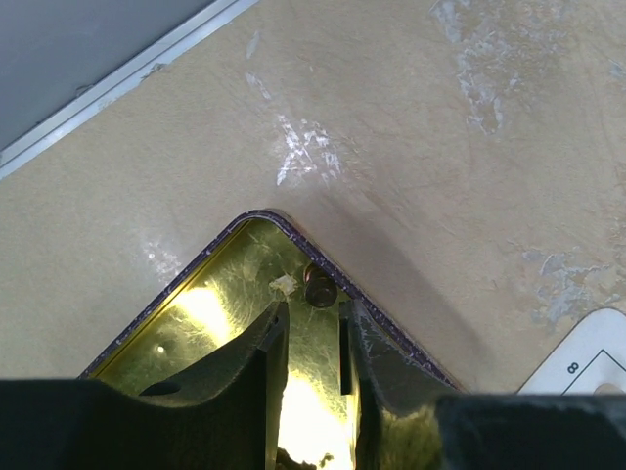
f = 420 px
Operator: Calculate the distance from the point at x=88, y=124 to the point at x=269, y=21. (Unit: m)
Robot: 0.11 metres
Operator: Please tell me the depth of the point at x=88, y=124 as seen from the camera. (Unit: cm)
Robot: 22 centimetres
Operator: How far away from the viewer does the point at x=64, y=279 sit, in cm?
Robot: 23 centimetres
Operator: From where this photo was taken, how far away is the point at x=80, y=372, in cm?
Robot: 23 centimetres
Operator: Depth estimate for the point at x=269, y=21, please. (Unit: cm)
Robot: 21 centimetres
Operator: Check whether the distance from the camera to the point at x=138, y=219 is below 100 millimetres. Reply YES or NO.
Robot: NO
